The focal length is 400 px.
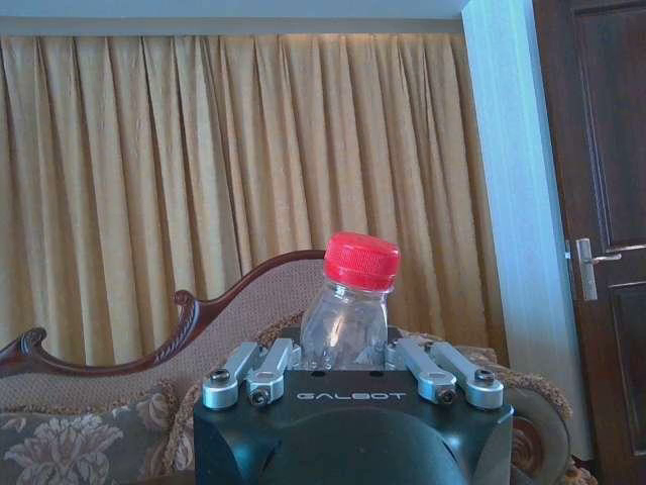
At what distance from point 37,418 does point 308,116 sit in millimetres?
1865

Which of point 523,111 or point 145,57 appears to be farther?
point 145,57

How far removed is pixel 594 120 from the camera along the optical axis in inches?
58.47

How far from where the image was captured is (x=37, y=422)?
125.7cm

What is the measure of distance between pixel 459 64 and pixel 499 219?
1.137 m

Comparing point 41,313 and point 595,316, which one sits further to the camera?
point 41,313

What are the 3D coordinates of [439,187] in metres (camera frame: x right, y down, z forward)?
(0.739, -0.355, 2.422)

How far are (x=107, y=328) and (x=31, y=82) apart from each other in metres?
1.319

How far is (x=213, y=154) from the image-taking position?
2117mm

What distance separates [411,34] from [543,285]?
1700 mm

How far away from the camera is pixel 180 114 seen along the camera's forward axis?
211.8cm

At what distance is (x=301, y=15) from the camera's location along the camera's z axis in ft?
6.613

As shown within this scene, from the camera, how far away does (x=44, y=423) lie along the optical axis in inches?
49.59

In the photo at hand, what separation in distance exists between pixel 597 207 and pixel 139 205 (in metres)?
2.074

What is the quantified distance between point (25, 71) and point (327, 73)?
1586 millimetres

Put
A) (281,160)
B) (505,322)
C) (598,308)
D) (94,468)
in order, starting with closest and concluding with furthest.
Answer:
1. (94,468)
2. (598,308)
3. (505,322)
4. (281,160)

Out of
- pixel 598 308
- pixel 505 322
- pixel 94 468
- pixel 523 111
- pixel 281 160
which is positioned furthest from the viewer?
pixel 281 160

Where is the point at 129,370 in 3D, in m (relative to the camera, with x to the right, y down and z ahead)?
(-0.737, 0.486, 1.529)

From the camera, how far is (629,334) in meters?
1.453

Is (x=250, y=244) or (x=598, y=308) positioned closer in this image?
(x=598, y=308)

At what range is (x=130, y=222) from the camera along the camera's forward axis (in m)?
2.060

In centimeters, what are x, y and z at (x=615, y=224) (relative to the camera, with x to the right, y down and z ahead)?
(111.1, -7.7, 147.1)

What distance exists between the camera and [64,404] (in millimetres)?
1356
